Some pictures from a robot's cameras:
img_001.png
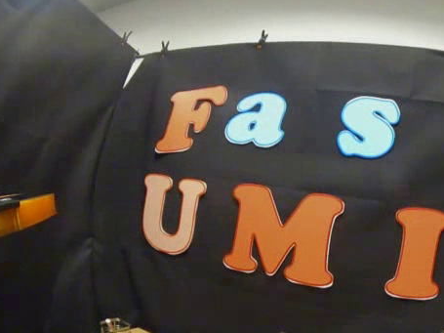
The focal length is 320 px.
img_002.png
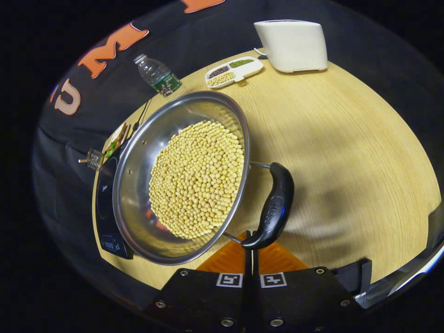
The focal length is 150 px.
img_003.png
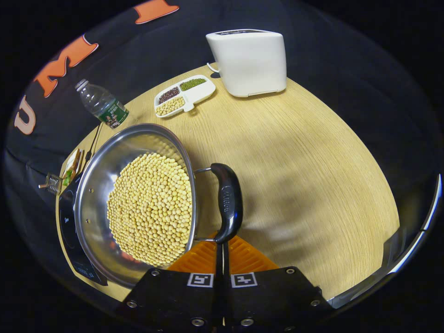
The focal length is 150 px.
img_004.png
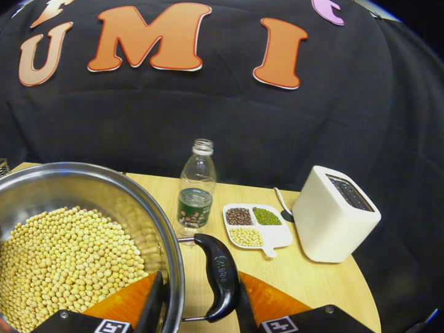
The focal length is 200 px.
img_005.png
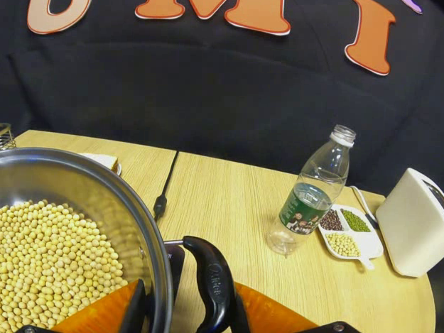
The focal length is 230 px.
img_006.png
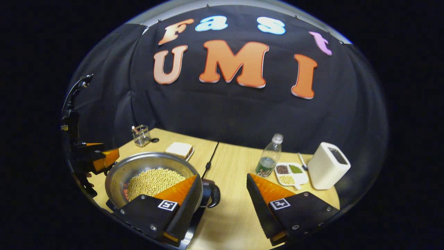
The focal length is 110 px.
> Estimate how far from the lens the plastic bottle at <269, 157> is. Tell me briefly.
About 30.0 cm.
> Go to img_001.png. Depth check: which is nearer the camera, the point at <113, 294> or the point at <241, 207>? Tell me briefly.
Should be the point at <241, 207>.
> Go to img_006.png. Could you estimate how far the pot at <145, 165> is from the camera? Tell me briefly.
The pot at <145, 165> sits about 26.9 cm away.
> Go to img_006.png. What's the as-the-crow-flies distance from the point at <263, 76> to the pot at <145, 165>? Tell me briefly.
Roughly 60.8 cm in a straight line.
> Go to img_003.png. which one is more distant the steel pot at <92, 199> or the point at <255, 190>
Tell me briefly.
The steel pot at <92, 199> is more distant.
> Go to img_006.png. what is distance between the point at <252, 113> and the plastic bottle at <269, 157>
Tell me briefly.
Estimated: 32.1 cm.
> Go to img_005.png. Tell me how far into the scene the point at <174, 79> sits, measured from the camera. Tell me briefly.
The depth is 50.2 cm.
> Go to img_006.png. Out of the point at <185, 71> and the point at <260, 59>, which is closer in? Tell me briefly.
The point at <260, 59> sits closer.
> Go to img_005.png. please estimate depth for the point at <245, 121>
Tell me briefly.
About 55.8 cm.
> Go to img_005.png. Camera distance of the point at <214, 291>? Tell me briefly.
Its depth is about 10.4 cm.
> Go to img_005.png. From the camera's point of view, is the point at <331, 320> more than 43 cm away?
No
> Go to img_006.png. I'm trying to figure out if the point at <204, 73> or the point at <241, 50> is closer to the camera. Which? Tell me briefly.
Looks like the point at <241, 50>.
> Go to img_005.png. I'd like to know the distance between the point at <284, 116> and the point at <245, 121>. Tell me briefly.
9.6 cm or so.
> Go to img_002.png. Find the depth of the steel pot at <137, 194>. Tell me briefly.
25.2 cm from the camera.
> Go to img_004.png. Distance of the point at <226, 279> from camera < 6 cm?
No
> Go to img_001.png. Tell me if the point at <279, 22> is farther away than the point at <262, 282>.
Yes
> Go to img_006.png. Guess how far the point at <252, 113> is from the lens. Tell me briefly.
The point at <252, 113> sits about 54.8 cm away.
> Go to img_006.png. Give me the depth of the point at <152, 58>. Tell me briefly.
The camera is 48.1 cm from the point at <152, 58>.
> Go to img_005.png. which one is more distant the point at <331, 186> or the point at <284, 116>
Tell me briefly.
The point at <284, 116>, it's more distant.
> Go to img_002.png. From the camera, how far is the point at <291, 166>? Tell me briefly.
That's 16.9 cm.
